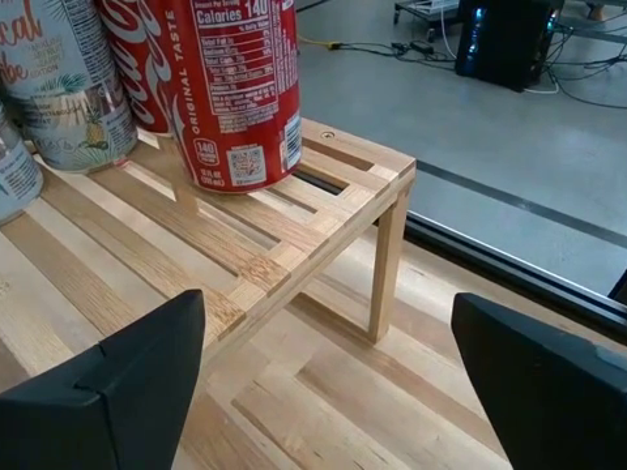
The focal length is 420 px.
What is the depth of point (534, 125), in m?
2.175
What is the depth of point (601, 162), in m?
1.924
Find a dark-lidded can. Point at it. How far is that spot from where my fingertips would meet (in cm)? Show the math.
Where the fingertips would meet: pixel (340, 306), depth ≈ 10.9 cm
Dark-lidded can: pixel (43, 41), depth ≈ 19.4 cm
Ahead = object depth - fingertip depth = 19.4 - 10.9 = 8.5 cm
Right of the fingertips ≈ -12.9 cm
Down from the fingertips ≈ -10.8 cm
Straight-line distance = √(ahead² + right² + down²) = √(8.5² + (-12.9)² + (-10.8)²) = 18.8 cm
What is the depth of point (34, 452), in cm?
4.6
